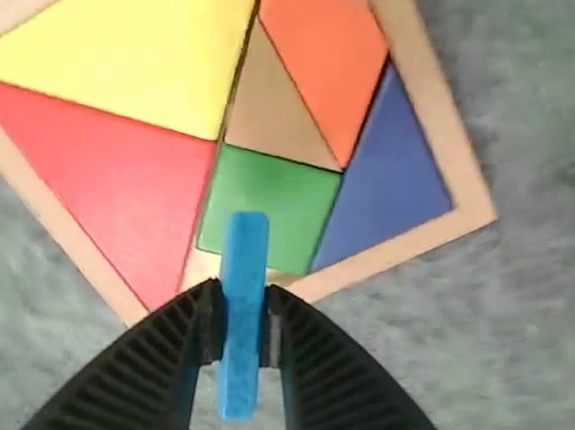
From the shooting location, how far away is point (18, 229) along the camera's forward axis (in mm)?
176

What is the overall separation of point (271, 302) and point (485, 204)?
8.8cm

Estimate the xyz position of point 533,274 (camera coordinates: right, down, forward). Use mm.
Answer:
(86, 21, 189)

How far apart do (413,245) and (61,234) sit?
11.8 cm

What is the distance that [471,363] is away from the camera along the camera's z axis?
0.20m

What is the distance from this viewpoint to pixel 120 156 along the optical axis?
0.536 ft

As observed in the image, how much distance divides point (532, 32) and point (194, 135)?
4.05 inches

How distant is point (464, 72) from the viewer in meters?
0.16

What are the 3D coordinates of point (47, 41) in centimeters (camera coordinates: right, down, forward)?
(-6.8, -4.9, 14.8)

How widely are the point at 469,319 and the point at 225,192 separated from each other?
10.2 centimetres

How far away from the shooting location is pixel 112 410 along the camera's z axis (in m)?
0.09

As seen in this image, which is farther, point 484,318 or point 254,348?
point 484,318

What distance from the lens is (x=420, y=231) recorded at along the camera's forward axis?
6.98 inches

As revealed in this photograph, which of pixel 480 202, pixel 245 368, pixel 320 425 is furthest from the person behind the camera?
pixel 480 202

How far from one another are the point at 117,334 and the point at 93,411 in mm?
114

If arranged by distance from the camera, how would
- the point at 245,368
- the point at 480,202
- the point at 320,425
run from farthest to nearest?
the point at 480,202 → the point at 245,368 → the point at 320,425

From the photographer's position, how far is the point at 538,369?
20.6 centimetres

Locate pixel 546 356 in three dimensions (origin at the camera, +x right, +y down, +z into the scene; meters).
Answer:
(0.098, 0.054, 0.204)

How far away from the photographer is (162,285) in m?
0.18

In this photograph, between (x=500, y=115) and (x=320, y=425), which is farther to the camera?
(x=500, y=115)

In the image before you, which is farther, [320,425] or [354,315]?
[354,315]

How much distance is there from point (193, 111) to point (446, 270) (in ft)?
0.34

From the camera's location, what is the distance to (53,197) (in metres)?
0.17
